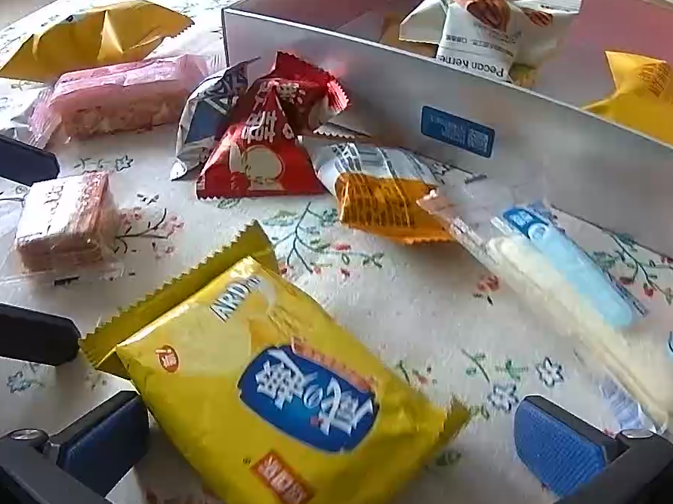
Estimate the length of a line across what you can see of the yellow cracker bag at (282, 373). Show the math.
Physical span ≈ 5.1 cm
Endpoints: (191, 465), (334, 322)
Span in the image = √((334 - 191)² + (465 - 322)²) = 202 px
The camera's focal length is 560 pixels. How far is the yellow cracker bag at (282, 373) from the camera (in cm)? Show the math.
Distance = focal length · physical span / span in the image = 560 · 5.1 / 202 = 14.1 cm
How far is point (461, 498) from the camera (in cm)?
13.6
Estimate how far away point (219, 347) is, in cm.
14.0
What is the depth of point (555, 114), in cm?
18.8
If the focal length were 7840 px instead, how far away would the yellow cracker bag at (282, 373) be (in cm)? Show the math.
Distance = focal length · physical span / span in the image = 7840 · 5.1 / 202 = 197.9 cm
